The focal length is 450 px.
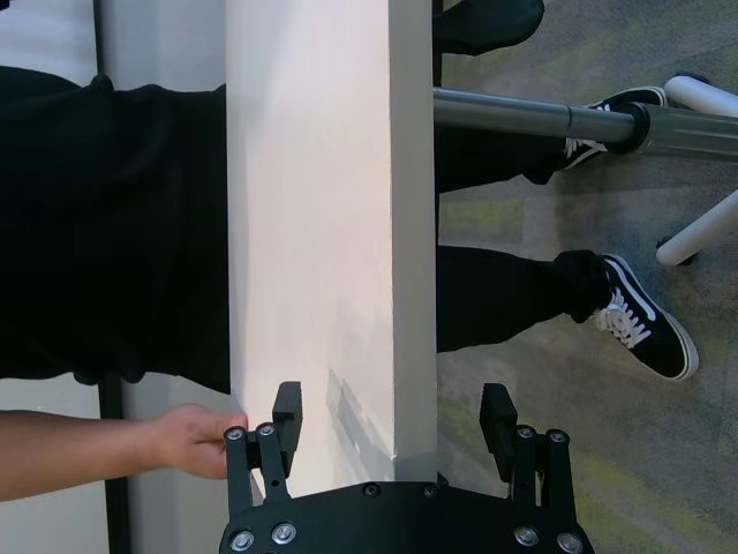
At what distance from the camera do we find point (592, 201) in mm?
996

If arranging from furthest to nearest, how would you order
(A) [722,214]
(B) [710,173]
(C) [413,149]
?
(B) [710,173]
(A) [722,214]
(C) [413,149]

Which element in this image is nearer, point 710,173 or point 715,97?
point 715,97

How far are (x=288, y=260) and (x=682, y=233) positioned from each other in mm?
738

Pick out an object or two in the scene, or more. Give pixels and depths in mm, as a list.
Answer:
- pole (542, 114): 385 mm
- tabletop (334, 230): 204 mm

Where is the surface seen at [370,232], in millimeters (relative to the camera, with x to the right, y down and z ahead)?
(3, -18, 170)

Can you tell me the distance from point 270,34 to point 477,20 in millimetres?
135

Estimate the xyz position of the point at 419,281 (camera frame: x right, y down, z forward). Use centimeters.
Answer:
(1.9, 0.0, 16.0)

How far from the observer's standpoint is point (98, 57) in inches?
43.46

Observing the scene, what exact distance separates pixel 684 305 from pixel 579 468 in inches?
18.51

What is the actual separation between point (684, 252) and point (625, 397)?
355 mm

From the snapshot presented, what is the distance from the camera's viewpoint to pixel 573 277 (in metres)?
0.850

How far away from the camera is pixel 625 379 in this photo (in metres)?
0.942

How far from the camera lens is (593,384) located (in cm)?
101.6

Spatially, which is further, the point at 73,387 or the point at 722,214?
the point at 73,387

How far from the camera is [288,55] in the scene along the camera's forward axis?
261mm

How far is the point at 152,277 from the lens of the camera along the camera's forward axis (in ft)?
1.645

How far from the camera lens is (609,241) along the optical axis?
96.1cm
